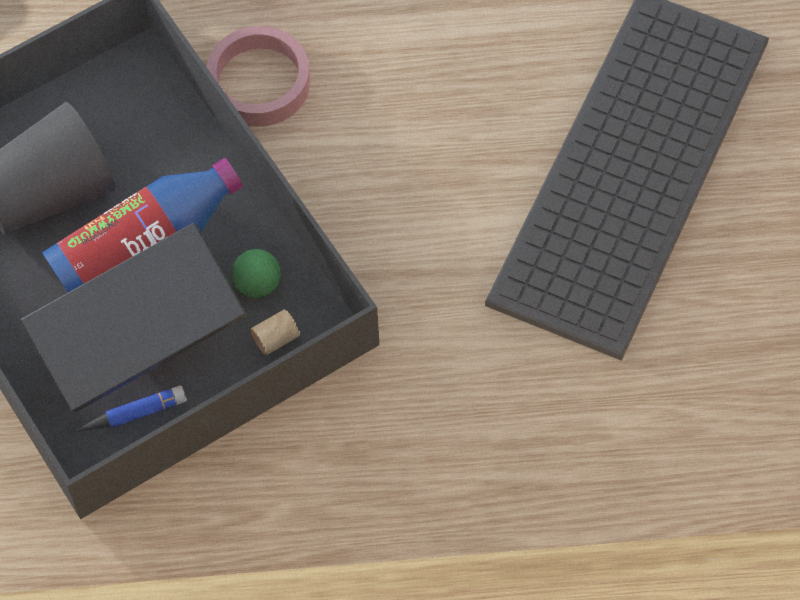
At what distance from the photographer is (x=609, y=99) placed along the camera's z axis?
2.122 m

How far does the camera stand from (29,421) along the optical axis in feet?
6.320

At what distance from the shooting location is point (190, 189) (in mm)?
1986

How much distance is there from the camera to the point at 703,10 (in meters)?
2.184

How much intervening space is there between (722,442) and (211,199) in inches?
19.09

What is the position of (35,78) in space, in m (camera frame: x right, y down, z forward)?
(-0.336, -0.204, 2.142)

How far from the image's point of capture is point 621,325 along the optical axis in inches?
79.50

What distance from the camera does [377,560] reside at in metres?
1.945

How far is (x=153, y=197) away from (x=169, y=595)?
72.7cm

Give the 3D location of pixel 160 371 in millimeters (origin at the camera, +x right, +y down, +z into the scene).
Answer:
(-209, 62, 2024)

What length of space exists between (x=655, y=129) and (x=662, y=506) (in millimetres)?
360

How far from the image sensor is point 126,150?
6.970 feet

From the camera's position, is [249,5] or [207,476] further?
[249,5]

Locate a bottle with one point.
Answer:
(141, 223)

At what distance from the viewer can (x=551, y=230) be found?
6.778ft

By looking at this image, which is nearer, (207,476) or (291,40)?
(207,476)

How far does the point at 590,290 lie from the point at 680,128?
184 millimetres
